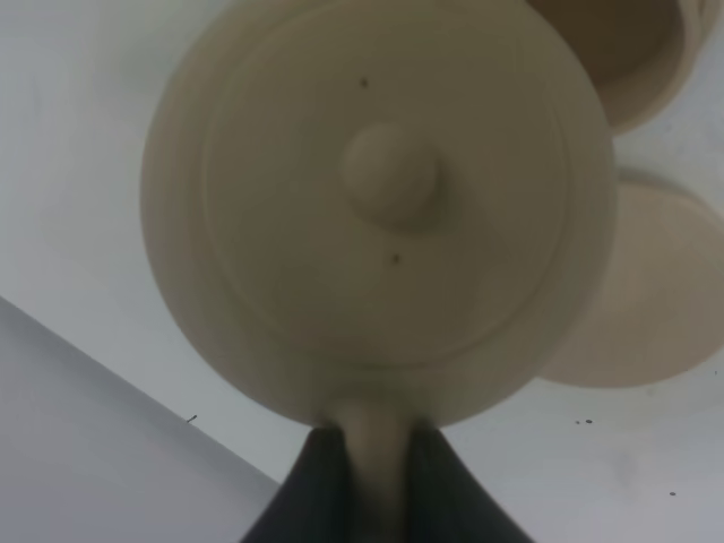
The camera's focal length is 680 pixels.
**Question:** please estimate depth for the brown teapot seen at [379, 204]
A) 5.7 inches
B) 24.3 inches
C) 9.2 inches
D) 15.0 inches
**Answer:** A

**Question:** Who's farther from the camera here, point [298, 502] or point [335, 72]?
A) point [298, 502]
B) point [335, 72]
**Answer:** B

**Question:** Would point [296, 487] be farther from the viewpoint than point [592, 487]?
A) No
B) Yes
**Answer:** A

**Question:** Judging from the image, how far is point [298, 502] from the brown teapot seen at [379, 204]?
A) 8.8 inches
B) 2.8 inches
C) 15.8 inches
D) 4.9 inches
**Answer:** B

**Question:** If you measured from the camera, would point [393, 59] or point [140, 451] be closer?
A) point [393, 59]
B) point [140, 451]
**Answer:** A

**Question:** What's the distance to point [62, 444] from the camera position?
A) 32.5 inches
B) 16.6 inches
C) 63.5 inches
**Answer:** B

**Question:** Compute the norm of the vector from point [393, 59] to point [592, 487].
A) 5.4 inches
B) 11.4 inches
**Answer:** B

